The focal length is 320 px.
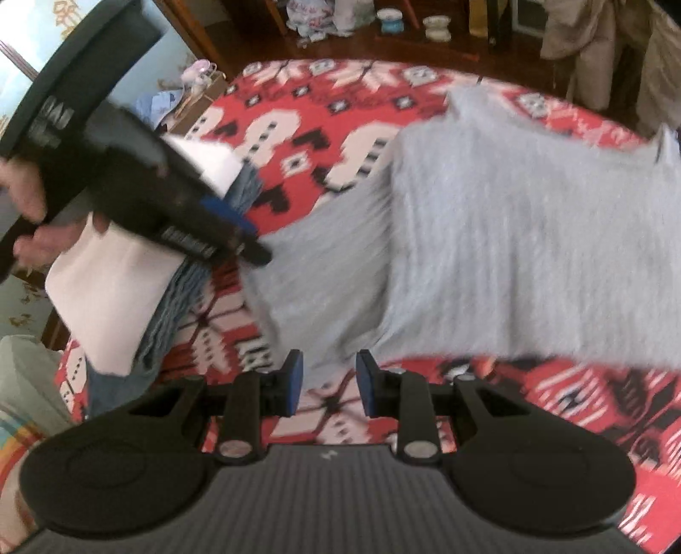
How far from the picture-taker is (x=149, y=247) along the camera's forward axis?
21.3cm

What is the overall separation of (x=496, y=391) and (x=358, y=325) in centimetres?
12.7

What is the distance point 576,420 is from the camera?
0.139m

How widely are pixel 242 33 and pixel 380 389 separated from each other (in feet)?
8.255

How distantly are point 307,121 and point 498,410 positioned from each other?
30.8 centimetres

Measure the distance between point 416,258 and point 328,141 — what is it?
0.148 metres

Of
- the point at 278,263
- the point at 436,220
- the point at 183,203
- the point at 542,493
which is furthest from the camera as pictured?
the point at 278,263

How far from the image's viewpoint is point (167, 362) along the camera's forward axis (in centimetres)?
24.3

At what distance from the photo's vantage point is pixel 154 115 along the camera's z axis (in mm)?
1002

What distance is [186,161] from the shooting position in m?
0.192

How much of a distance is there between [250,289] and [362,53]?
1.403 m

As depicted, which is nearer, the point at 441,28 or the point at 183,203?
the point at 183,203

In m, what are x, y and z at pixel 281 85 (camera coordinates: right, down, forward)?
(-0.059, -0.247, 0.341)

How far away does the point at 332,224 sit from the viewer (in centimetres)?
23.4

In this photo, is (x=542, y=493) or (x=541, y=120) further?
(x=541, y=120)

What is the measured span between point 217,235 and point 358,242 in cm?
9.9

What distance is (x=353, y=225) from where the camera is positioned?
228 millimetres

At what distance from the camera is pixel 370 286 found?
0.206 m

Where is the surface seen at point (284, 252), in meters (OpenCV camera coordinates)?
(-0.033, -0.021, 0.235)

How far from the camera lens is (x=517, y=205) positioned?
0.630ft

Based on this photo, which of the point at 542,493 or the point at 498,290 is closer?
the point at 542,493

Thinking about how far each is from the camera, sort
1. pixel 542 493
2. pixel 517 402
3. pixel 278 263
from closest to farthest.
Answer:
pixel 542 493 → pixel 517 402 → pixel 278 263

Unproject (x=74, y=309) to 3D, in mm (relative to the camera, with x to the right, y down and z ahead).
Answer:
(-221, 25, 209)
